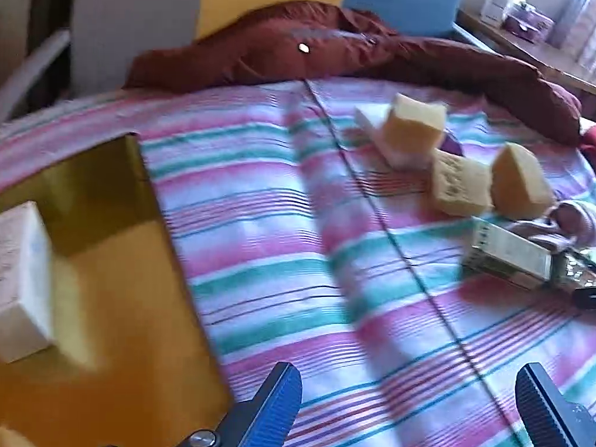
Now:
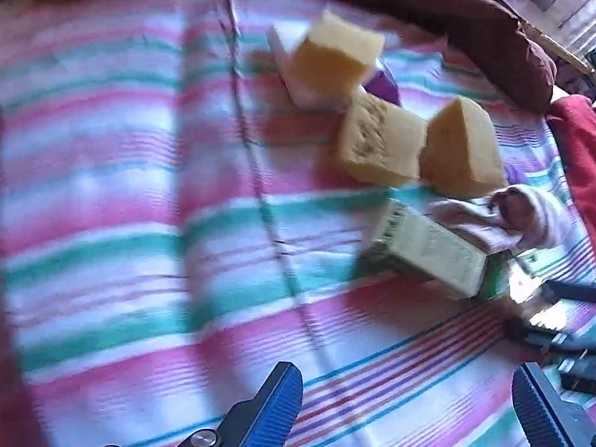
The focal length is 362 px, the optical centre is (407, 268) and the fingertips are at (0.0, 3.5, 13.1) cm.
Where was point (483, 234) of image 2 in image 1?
[547, 239]
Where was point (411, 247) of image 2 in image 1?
[499, 249]
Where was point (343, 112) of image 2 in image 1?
[427, 167]
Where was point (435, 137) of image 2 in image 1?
[497, 176]
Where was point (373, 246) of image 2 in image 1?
[471, 256]
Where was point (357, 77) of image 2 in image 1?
[434, 140]
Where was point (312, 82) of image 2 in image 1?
[402, 148]
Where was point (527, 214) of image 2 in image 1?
[576, 219]
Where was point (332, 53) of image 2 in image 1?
[415, 125]
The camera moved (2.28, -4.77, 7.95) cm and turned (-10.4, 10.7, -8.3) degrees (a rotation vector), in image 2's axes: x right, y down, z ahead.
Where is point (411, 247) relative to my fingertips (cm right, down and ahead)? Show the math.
In image 1: (499, 249)
Lens distortion: small
Corrected for the turn = (499, 249) rotated by (10.4, -10.7, 8.3) degrees = (437, 192)
Disparity in y = 192 - 247 = -55 px
Pixels from centre = 192 - 268 = -76 px
Depth = (focal length × move down - pixels from centre × move ahead) / disparity = (362 × (-4.77) - (-76) × 7.95) / (-55) = (-1726.74 - (-604.2)) / (-55) = -1122.54 / (-55) = 20.4 cm
Right of the camera = (x - centre x) × depth / focal length = (411 - 407) × 20.4 / 362 = 0.2 cm
Down from the camera = (y - centre y) × depth / focal length = (247 - 268) × 20.4 / 362 = -1.2 cm
From the fingertips = (right, down, depth) - fingertips = (0.2, -1.2, 20.4) - (0.0, 3.5, 13.1) = (0.2, -4.7, 7.3) cm
If I closed now, would that point be between the fingertips? no
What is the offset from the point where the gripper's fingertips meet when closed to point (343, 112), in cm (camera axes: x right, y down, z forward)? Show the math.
In image 1: (427, 167)
Lens distortion: too large to triangulate
Estimated depth ≈ 25.0 cm
Right of the camera ≈ -4.8 cm
Down from the camera ≈ -11.7 cm
From the fingertips = (right, down, depth) - fingertips = (-4.8, -11.7, 25.0) - (0.0, 3.5, 13.1) = (-4.8, -15.2, 11.9) cm
If I closed now, would that point be between the fingertips? no
